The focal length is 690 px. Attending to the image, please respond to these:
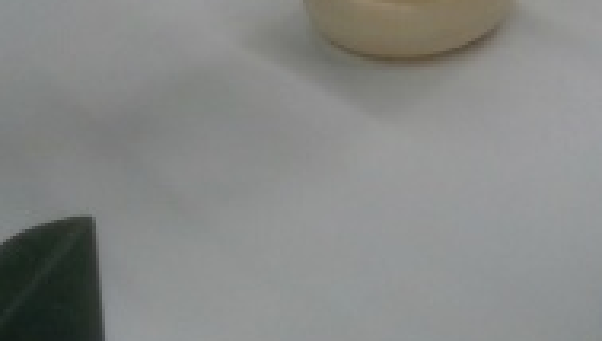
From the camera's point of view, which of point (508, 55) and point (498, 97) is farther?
point (508, 55)

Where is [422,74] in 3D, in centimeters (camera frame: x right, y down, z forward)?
(5.5, -4.3, 31.6)

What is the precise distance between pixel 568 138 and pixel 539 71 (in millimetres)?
47

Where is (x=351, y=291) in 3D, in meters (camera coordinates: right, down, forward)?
(0.017, 0.040, 0.228)

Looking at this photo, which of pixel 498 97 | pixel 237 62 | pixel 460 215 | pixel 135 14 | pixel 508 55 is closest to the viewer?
pixel 460 215

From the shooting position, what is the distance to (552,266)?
8.85 inches

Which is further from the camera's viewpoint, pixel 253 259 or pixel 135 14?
pixel 135 14

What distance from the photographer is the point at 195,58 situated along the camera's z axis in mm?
352

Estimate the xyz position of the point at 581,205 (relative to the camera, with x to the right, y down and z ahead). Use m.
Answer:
(0.098, 0.013, 0.243)

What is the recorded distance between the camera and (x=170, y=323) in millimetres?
227

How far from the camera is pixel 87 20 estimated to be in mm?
398

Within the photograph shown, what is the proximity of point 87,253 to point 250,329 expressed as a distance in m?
0.134

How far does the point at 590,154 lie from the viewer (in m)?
0.262

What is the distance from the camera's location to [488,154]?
27.0 centimetres

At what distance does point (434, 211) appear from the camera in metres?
0.250

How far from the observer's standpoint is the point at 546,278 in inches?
8.71

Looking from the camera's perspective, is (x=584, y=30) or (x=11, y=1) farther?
(x=11, y=1)

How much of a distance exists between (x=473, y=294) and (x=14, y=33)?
30.6 cm

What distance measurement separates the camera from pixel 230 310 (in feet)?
0.749

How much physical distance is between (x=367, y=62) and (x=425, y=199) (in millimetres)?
97

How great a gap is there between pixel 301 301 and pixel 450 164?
0.084 m

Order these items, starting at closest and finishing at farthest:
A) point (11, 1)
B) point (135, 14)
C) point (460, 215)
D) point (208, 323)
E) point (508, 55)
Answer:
point (208, 323) < point (460, 215) < point (508, 55) < point (135, 14) < point (11, 1)

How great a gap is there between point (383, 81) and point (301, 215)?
9.0 centimetres
